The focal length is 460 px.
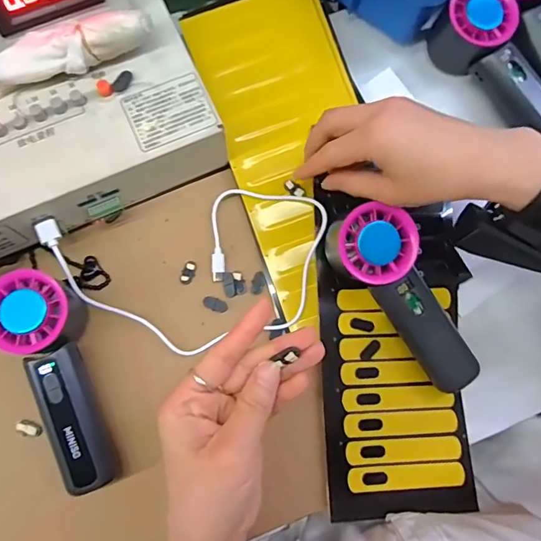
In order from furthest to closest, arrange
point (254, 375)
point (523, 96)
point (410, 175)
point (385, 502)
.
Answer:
point (523, 96) → point (385, 502) → point (410, 175) → point (254, 375)

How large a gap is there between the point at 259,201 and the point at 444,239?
0.155 m

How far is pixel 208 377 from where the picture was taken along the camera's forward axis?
0.811ft

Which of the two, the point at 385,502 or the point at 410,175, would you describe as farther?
the point at 385,502

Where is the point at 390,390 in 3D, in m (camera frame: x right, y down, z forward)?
(0.095, 0.095, 0.364)

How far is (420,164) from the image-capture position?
0.290 meters

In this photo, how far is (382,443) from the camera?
354 millimetres

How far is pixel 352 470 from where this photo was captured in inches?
13.57

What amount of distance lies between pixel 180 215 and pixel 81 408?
16.6 centimetres

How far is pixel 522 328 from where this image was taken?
14.40 inches

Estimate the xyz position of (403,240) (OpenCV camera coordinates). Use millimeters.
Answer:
(95, -21, 329)

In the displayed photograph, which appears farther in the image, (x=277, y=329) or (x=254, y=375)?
(x=277, y=329)

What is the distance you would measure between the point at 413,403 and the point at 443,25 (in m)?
0.317

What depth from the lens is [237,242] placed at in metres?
0.380

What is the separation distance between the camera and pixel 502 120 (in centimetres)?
40.9

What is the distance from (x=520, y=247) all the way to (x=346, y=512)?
0.227 m

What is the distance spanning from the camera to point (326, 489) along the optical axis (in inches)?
13.39

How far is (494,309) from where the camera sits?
371mm

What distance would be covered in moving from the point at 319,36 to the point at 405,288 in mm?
227

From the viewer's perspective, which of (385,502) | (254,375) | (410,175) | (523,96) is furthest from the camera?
(523,96)

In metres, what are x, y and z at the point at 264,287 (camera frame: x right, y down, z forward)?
(-0.005, 0.014, 0.376)

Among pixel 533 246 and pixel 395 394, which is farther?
pixel 395 394

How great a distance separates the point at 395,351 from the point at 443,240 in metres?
0.099
